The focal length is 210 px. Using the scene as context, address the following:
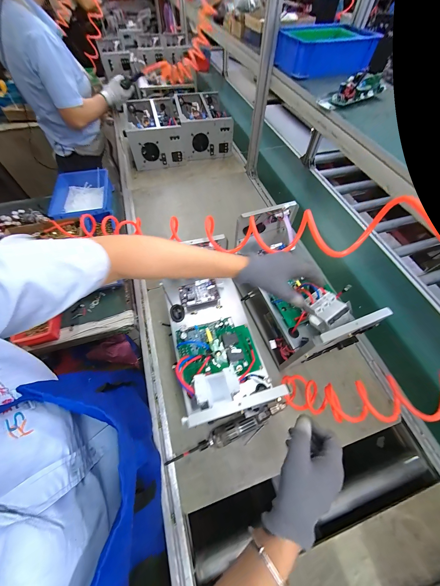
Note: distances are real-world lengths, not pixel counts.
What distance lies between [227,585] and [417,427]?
0.603 meters

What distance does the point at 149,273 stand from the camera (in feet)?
1.059

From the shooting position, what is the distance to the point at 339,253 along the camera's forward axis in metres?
0.340

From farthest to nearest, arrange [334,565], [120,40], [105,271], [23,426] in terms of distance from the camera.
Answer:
1. [120,40]
2. [334,565]
3. [105,271]
4. [23,426]

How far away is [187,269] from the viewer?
1.087ft

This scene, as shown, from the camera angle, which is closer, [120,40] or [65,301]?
[65,301]

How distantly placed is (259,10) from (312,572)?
189.1 cm

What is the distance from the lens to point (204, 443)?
20.12 inches

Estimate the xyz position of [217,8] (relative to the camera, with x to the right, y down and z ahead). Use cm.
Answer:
(-1.2, -144.3, 106.7)

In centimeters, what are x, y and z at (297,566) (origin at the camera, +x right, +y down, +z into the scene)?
(16.1, 56.9, 43.7)

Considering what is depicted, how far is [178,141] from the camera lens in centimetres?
103.7

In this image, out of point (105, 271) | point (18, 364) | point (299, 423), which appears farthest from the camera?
point (299, 423)

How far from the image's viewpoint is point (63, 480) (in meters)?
0.200

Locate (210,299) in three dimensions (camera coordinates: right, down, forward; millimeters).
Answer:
(-23, 16, 511)

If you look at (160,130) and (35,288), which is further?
(160,130)

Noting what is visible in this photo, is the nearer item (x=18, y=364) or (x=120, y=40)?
(x=18, y=364)

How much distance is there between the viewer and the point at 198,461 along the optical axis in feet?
1.687

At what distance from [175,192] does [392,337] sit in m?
1.035

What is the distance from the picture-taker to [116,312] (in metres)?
0.678

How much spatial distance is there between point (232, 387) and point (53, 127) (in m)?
1.381

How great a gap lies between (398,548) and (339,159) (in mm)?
1580

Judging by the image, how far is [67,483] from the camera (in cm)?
20.3

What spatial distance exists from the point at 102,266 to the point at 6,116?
6.186 ft
